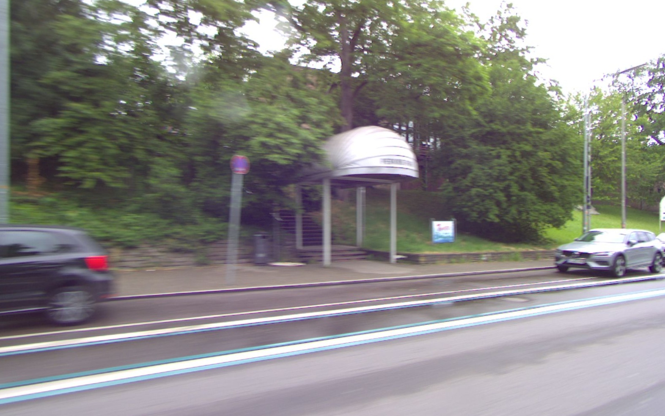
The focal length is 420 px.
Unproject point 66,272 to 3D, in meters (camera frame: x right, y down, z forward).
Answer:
(-3.98, 0.92, 5.98)

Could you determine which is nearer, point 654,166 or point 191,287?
point 191,287

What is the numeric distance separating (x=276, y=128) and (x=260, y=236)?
11.2ft

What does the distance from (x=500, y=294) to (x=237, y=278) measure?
20.1 feet

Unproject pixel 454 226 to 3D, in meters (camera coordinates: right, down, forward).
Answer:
(6.32, 0.95, 22.16)

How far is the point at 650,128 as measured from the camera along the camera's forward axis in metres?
47.0

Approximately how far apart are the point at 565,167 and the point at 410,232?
9212 mm

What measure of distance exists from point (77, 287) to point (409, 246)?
11.6 metres

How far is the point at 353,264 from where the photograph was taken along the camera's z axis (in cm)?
1372

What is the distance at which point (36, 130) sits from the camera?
12057mm

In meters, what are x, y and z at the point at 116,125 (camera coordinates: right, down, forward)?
(-7.28, -2.66, 13.64)

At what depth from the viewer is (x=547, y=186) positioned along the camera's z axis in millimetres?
19163

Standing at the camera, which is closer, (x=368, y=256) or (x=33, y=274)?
(x=33, y=274)

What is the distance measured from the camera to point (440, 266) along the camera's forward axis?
13.9 metres

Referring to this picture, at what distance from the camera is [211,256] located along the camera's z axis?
13018 mm

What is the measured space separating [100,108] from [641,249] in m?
18.2

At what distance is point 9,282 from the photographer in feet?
18.4

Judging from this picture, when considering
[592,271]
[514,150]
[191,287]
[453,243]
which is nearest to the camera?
[191,287]

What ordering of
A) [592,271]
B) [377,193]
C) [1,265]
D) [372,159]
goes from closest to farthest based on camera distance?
1. [1,265]
2. [372,159]
3. [592,271]
4. [377,193]

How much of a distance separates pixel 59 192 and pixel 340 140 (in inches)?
345

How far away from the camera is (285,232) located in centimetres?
1467

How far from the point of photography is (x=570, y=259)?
14.4 meters

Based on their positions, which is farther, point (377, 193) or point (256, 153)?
point (377, 193)
